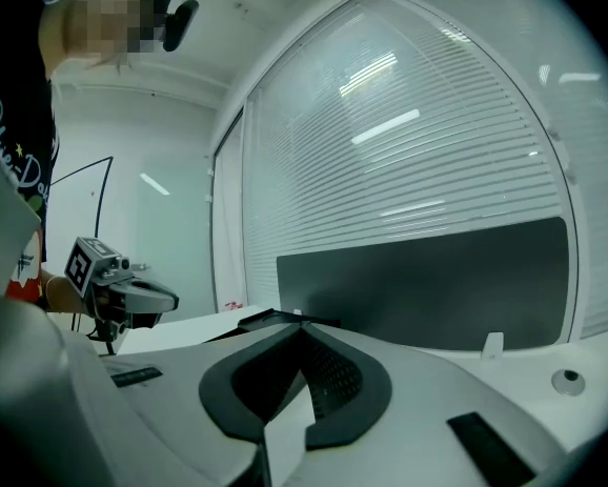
**Where along the depth axis is the surface at <398, 200>, counting from the camera?**
around 0.341 m

**From where the camera is, is the surface at <409, 188> the more distant one compared to the surface at <343, 360>? True or false?**
true

**Distance of the surface at <239, 106> from the lens?**
around 1.063 m

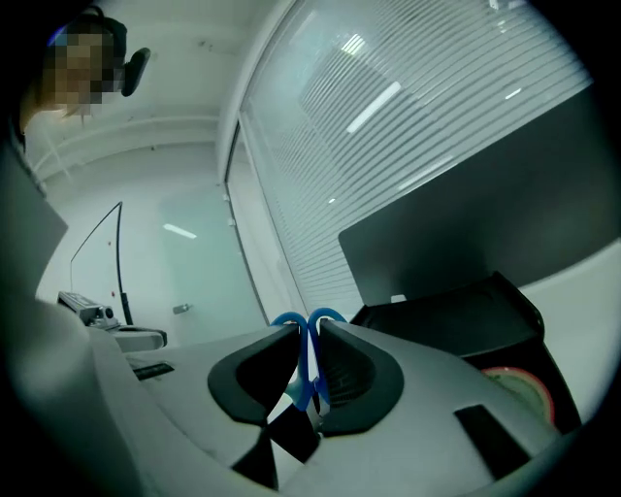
**Where along the depth axis is the surface at <387, 318>, counting from the camera?**
around 0.205 m

**From where the camera is, is the surface at <388, 232> the more distant one compared to the surface at <234, 164>? True or false?**
false

**Distance of the surface at <288, 203> from the lens?**
around 0.613 m

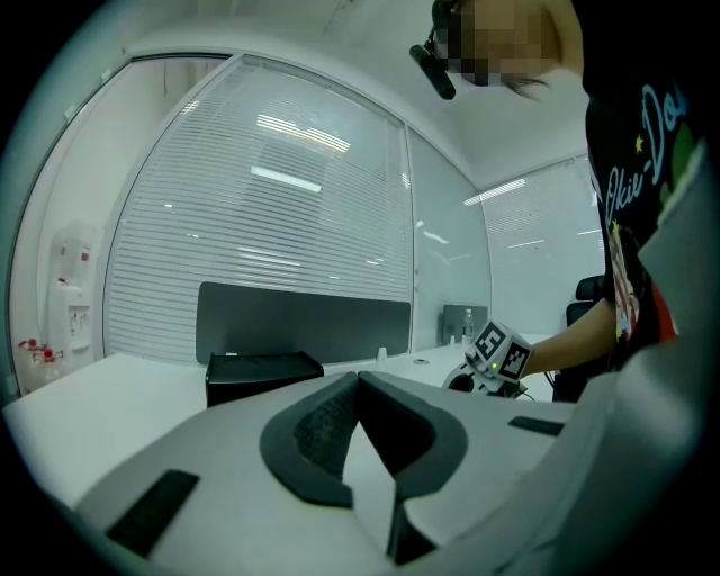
**Where along the depth axis is the surface at <271, 281>, counting from the camera?**
around 0.513 m

**From where the camera is, is the surface at <458, 171> the more distant one compared to the surface at <309, 143>? True or false?**
true

**Distance of the surface at <500, 260> from the lens?**
around 1.431 m

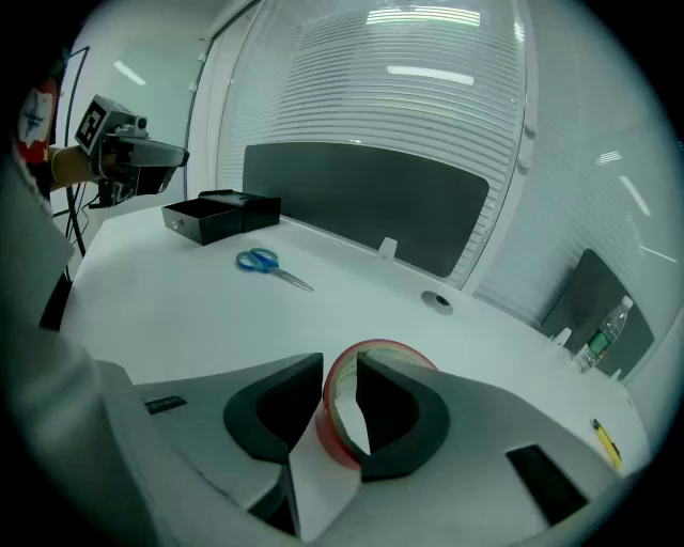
**Where along the depth axis is the surface at <451, 251>, counting from the camera?**
around 0.317 m

**From where the camera is, is the surface at <418, 302> the more distant one compared to the surface at <439, 243>? True or false?**
false

**Distance of the surface at <228, 355> from the lens?**
around 0.124 m

